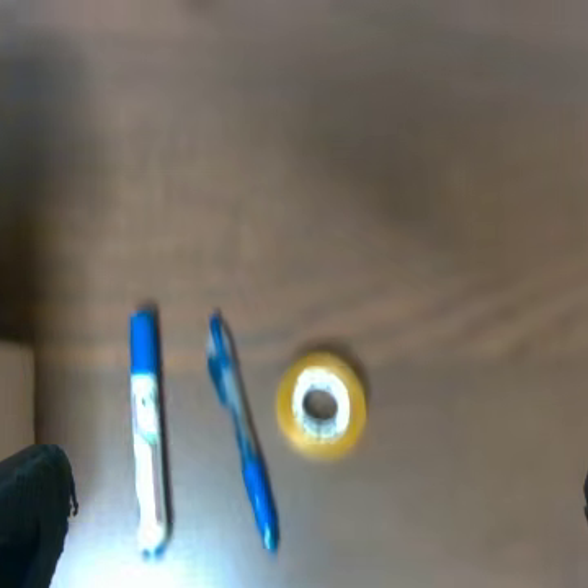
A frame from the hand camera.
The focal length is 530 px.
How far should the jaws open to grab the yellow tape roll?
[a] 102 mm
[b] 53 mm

b

